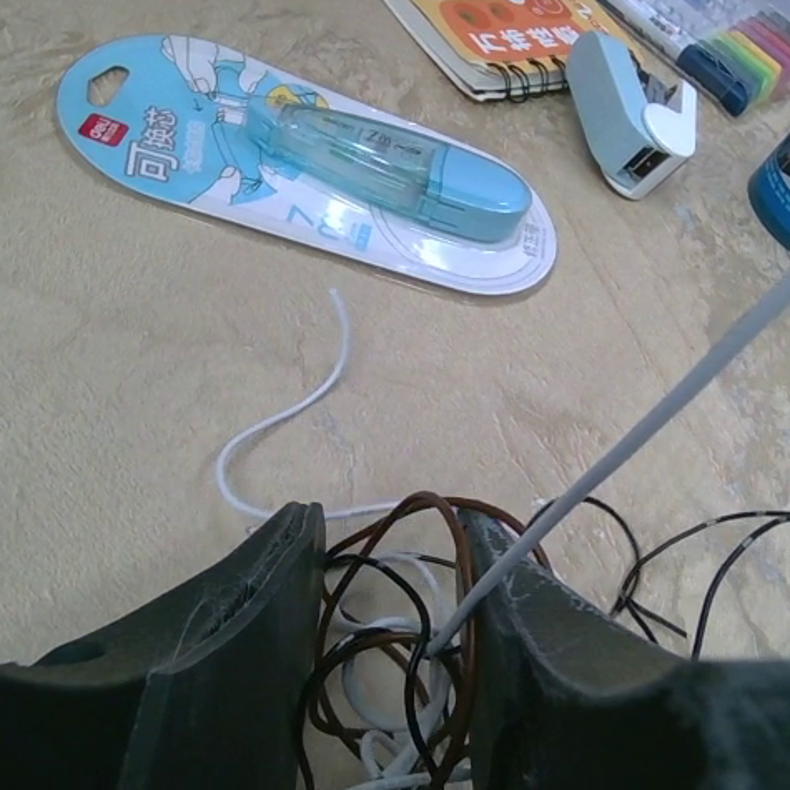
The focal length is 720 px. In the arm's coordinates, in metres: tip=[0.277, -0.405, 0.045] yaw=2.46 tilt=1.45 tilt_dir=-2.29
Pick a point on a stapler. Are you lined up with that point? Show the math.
Stapler: pixel (636, 112)
Going straight down, the gripper lands at: (354, 572)
Offset right in the image ≈ 0.091 m
Offset up in the image ≈ 0.180 m
Image right, in the arm's axes = (cos(yaw), sin(yaw)) = (cos(2.46), sin(2.46)) = (-0.777, 0.630)
Image up, in the arm's axes = (-sin(yaw), cos(yaw)) = (-0.630, -0.777)
Move = offset right × image right + offset up × image up = 0.091 × (-0.777, 0.630) + 0.180 × (-0.630, -0.777) = (-0.184, -0.083) m
New position = tip + move = (0.277, -0.405) + (-0.184, -0.083) = (0.093, -0.488) m
Distance to move = √((-0.184)² + (-0.083)²) = 0.202 m
Lined up (within 0.02 m)? 0.202 ≥ 0.02, so no
